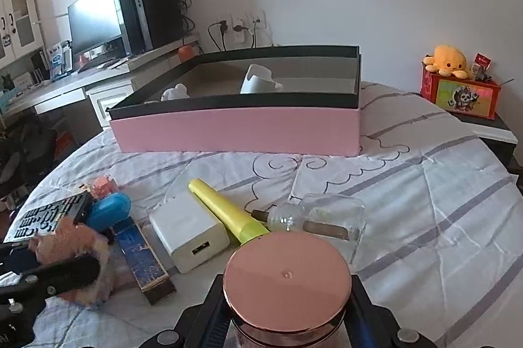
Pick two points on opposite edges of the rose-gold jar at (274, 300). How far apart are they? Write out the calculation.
Actual span: about 4.1 cm
Opposite edges: (223, 288), (342, 317)
Span in pixels = sqrt((342 - 223)^2 + (317 - 288)^2) = 122 px
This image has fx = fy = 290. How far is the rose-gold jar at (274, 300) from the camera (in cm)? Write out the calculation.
Depth = focal length * actual span / span in pixels = 290 * 4.1 / 122 = 9.7 cm
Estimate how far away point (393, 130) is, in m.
0.278
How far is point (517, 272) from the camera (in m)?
0.138
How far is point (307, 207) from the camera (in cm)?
20.0
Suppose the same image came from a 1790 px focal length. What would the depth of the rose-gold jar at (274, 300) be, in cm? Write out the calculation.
Depth = focal length * actual span / span in pixels = 1790 * 4.1 / 122 = 60.2 cm
